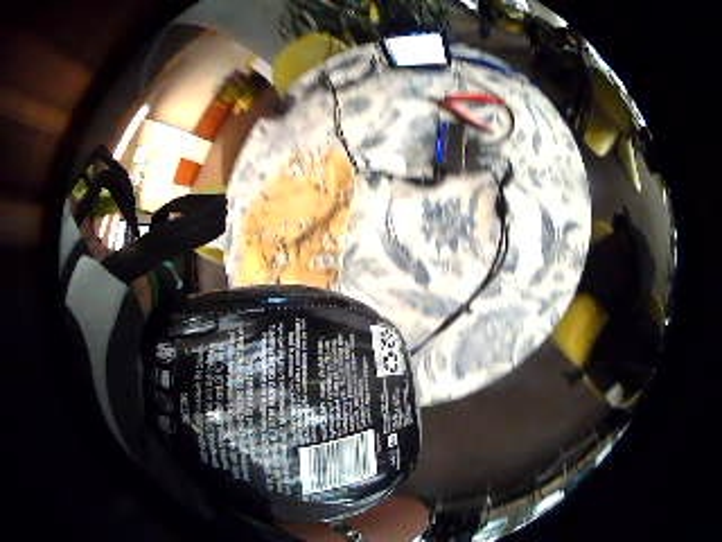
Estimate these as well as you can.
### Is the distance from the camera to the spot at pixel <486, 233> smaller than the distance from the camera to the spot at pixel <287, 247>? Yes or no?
yes

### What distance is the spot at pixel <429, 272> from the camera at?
20.9 cm

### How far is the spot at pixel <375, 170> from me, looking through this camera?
24.1 cm

